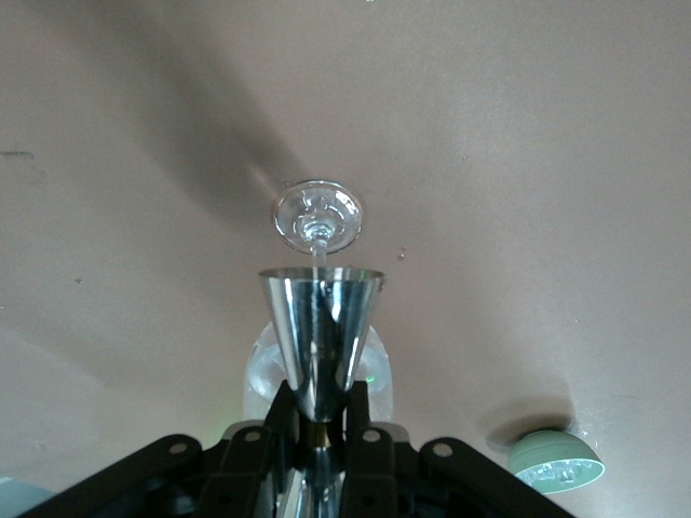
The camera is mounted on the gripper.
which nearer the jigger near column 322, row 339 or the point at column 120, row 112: The jigger near column 322, row 339
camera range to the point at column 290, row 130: 10.8 inches
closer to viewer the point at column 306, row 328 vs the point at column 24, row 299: The point at column 306, row 328
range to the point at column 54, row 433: 21.1 inches
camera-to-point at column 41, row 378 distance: 17.7 inches
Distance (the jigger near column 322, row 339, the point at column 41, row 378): 18.5 inches
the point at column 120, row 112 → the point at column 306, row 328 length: 8.6 inches
